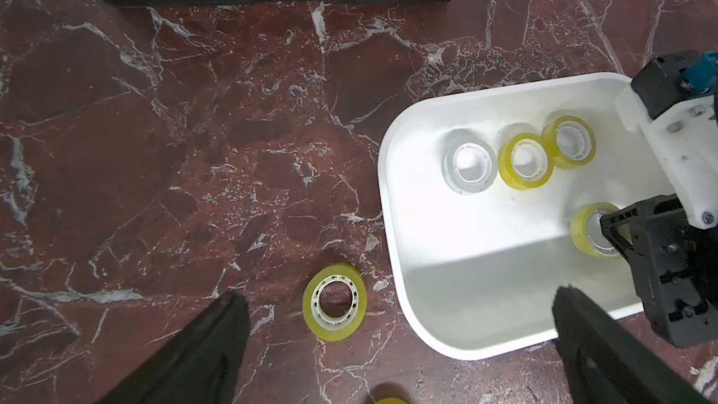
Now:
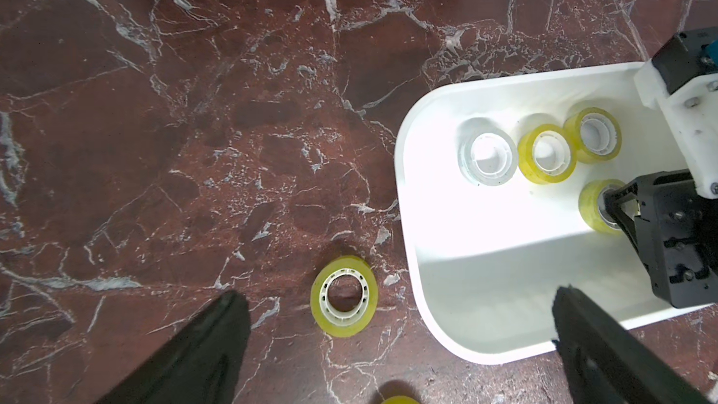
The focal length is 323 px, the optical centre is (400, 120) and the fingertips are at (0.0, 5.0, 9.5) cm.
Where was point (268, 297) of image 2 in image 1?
[262, 305]
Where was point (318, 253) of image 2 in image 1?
[310, 261]
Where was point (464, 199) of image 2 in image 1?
[447, 206]
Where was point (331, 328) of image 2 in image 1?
[323, 333]
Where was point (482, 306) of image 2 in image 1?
[467, 308]
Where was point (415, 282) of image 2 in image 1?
[399, 286]
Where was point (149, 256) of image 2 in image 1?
[150, 269]
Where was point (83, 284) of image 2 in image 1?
[88, 298]
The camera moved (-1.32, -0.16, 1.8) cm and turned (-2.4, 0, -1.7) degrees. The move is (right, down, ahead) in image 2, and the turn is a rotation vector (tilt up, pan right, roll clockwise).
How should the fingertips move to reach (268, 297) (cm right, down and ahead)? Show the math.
Match in image 1: (262, 305)
Lens distortion: small
Corrected for the turn = (262, 305) rotated by (2.4, 0, 1.7) degrees = (260, 283)
Parallax in y = 283 − 297 = -14 px
Pixels from centre = 283 − 120 = 163 px
Depth = (focal length × move down − pixels from centre × move ahead) / parallax = (323 × (-0.16) − 163 × 1.8) / (-14) = (-51.68 − 293.4) / (-14) = -345.08 / (-14) = 24.6 cm
Right of the camera ≈ -10.1 cm
Down from the camera ≈ 12.7 cm
Offset = (right, down, depth) − fingertips = (-10.1, 12.7, 24.6) − (0.0, 5.0, 9.5) = (-10.1, 7.7, 15.1) cm
Between the fingers? no
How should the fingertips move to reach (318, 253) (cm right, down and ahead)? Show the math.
Match in image 1: (310, 261)
Lens distortion: small
Corrected for the turn = (310, 261) rotated by (2.4, 0, 1.7) degrees = (308, 243)
Parallax in x = 308 − 318 = -10 px
Pixels from centre = 308 − 400 = -92 px
Depth = (focal length × move right − pixels from centre × move ahead) / parallax = (323 × (-1.32) − (-92) × 1.8) / (-10) = (-426.36 − (-165.6)) / (-10) = -260.76 / (-10) = 26.1 cm
Right of the camera ≈ -6.6 cm
Down from the camera ≈ 10.0 cm
Offset = (right, down, depth) − fingertips = (-6.6, 10.0, 26.1) − (0.0, 5.0, 9.5) = (-6.6, 5.0, 16.6) cm
Between the fingers? no
